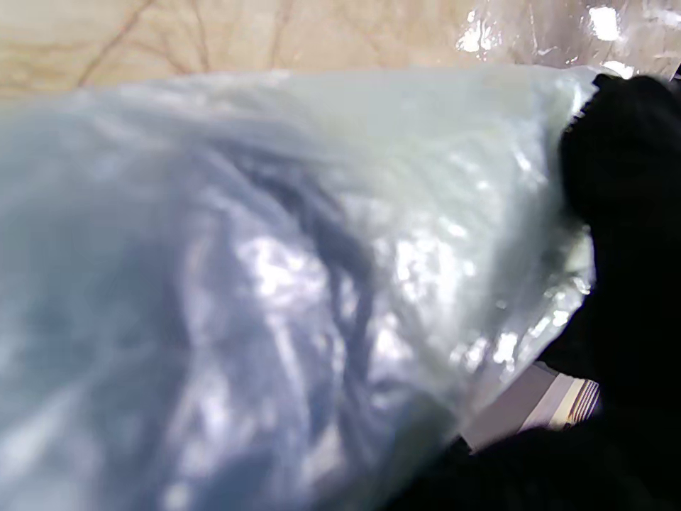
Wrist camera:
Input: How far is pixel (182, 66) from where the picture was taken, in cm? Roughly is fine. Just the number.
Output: 8
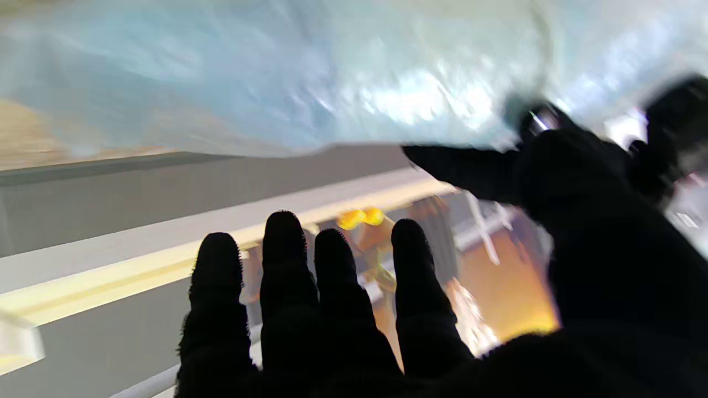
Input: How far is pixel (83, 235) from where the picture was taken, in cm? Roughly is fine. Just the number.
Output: 31
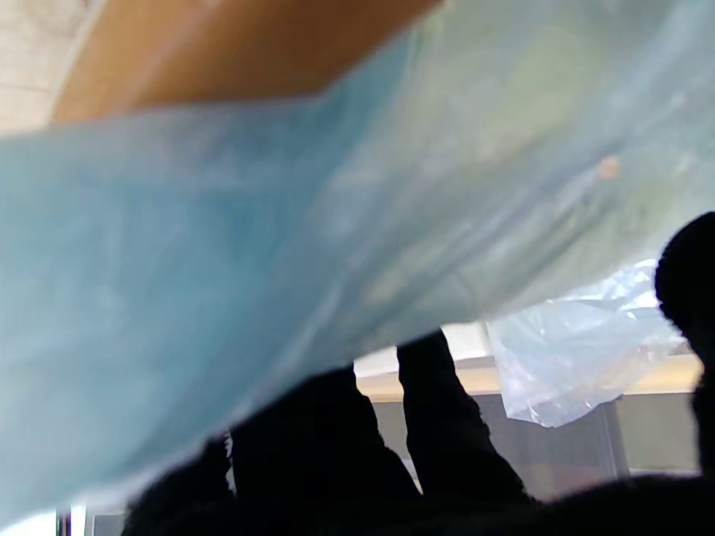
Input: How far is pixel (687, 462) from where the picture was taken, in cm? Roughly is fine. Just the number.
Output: 31
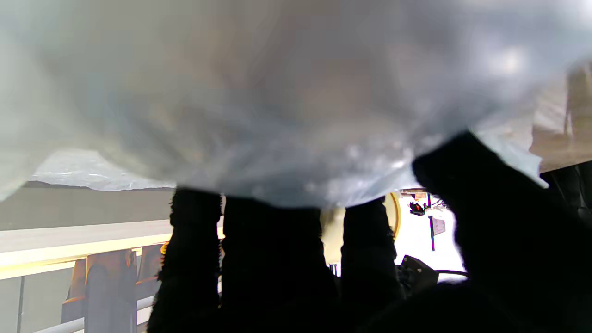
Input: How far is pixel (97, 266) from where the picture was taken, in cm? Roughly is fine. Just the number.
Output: 46
